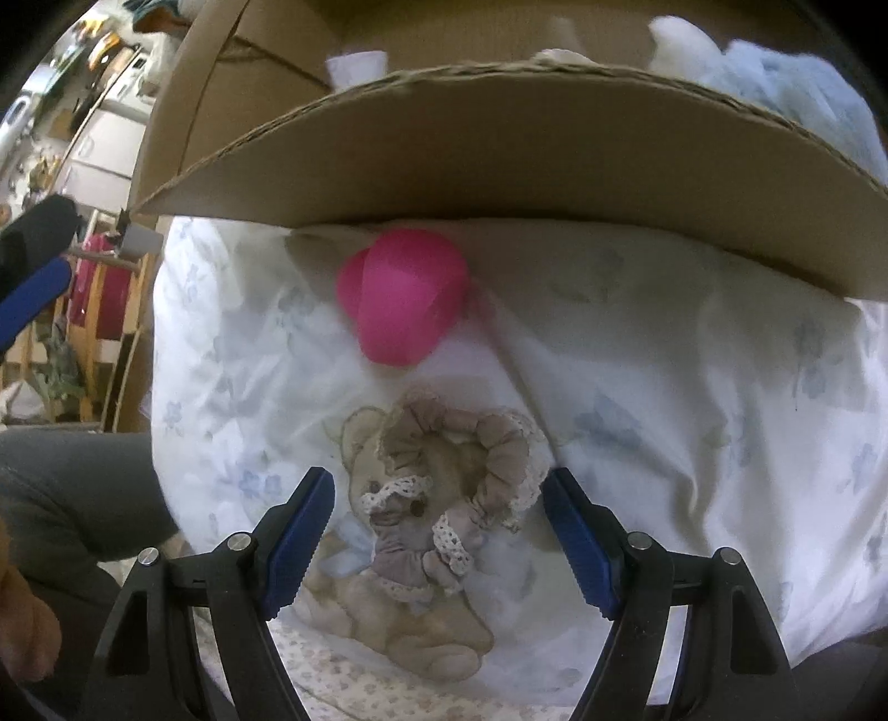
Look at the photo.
Width of the pink soft ball please. Report lengths in m. Leave out the unit.
Answer:
0.039
What's the range from the camera to the cardboard box? Report lengths in m. Leave out the unit.
Answer:
0.057
How far is it from the printed teddy bear at (x=400, y=627) over to the pink soft ball at (x=403, y=303)? Report lengths in m. Leave out the unit.
Answer:
0.133
Could you figure out which of the pink soft ball and the printed teddy bear is farther away?
Answer:
printed teddy bear
